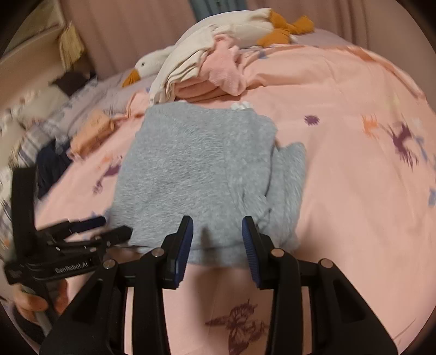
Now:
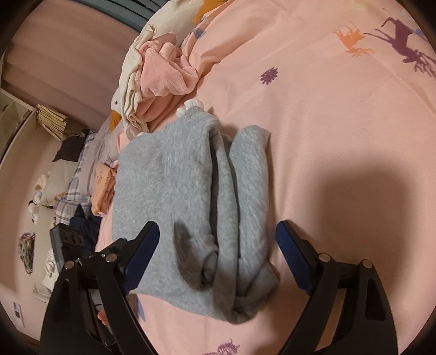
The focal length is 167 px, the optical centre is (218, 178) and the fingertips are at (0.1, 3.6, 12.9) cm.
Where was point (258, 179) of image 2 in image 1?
[302, 174]
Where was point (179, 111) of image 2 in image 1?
[235, 105]
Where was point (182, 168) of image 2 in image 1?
[243, 146]
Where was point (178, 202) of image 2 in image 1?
[234, 169]
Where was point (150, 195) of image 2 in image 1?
[199, 154]
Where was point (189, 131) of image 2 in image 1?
[261, 124]
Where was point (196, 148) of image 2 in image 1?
[267, 138]
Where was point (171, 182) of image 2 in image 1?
[231, 152]
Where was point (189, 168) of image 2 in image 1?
[258, 148]
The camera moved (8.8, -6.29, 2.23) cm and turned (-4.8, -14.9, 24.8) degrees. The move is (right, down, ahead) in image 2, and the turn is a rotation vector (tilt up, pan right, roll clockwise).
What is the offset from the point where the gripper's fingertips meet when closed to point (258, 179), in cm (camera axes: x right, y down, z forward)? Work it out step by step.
In image 1: (302, 174)
Lens distortion: too large to triangulate
Depth ≈ 11.2 cm
Right of the camera = (x - centre x) × depth / focal length = (258 - 218) × 11.2 / 167 = 2.7 cm
Down from the camera = (y - centre y) × depth / focal length = (179 - 178) × 11.2 / 167 = 0.1 cm
Offset = (right, down, depth) - fingertips = (2.7, 0.1, 11.2) - (0.1, 3.6, 12.9) = (2.6, -3.5, -1.7) cm
Is that point where the fingertips would close? no
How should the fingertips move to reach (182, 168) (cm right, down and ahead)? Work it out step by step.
In image 1: (243, 146)
Lens distortion: small
Without the rotation = (243, 146) rotated by (4.8, 14.9, -24.8) degrees = (269, 111)
Disparity in x = 269 - 182 = 87 px
Pixels from centre = 269 - 218 = 51 px
Depth = (focal length × move right - pixels from centre × move ahead) / disparity = (167 × 8.8 - 51 × 2.23) / 87 = (1469.6 - 113.73) / 87 = 1355.87 / 87 = 15.6 cm
Right of the camera = (x - centre x) × depth / focal length = (182 - 218) × 15.6 / 167 = -3.4 cm
Down from the camera = (y - centre y) × depth / focal length = (168 - 178) × 15.6 / 167 = -0.9 cm
Offset = (right, down, depth) - fingertips = (-3.4, -0.9, 15.6) - (0.1, 3.6, 12.9) = (-3.5, -4.5, 2.7) cm
Is that point where the fingertips would close? no
